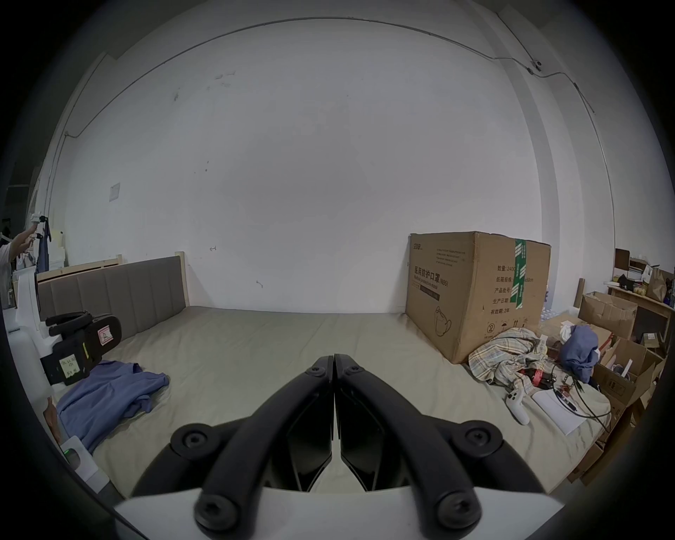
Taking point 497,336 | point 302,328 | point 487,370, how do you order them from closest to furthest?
point 487,370 < point 497,336 < point 302,328

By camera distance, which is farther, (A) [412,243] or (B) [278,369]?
(A) [412,243]

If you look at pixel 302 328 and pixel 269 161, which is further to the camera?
pixel 269 161

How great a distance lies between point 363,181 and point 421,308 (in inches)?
30.84

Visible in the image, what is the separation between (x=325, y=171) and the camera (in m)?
1.084

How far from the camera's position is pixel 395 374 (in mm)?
598

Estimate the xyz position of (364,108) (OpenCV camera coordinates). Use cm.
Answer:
(17.1, -105.4, 101.9)

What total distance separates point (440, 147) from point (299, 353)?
4.787 feet

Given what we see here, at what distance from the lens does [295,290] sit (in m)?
1.186

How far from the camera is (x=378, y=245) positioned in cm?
116.1

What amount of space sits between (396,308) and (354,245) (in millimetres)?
481

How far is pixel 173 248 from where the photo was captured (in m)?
1.117

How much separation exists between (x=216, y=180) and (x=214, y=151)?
0.749ft

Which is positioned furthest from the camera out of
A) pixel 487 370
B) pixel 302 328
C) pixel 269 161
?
pixel 269 161

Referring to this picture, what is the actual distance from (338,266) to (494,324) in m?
0.862

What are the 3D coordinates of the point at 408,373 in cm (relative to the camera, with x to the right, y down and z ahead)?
(24.2, 35.1, 60.0)

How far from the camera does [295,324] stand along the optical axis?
99.4 centimetres

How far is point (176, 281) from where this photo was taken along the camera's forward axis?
3.385 feet

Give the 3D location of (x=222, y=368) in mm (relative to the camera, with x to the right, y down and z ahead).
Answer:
(-403, 340, 568)

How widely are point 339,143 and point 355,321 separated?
3.456 ft

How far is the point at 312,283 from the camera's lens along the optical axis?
3.881 feet

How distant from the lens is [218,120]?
989 mm
